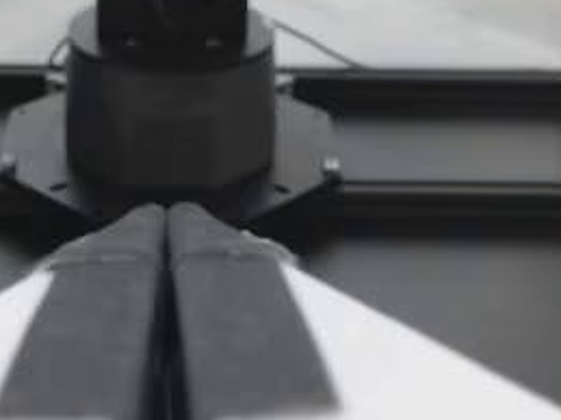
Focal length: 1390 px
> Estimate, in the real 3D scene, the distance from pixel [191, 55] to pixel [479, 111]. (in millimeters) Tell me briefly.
I'd say 266 mm.
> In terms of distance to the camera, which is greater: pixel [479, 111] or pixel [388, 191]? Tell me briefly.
Pixel [479, 111] is further.
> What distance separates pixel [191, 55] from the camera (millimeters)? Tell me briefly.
It's about 706 mm away.
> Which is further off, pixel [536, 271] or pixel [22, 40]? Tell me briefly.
Pixel [22, 40] is the more distant one.
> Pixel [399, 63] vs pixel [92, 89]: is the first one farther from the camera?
yes
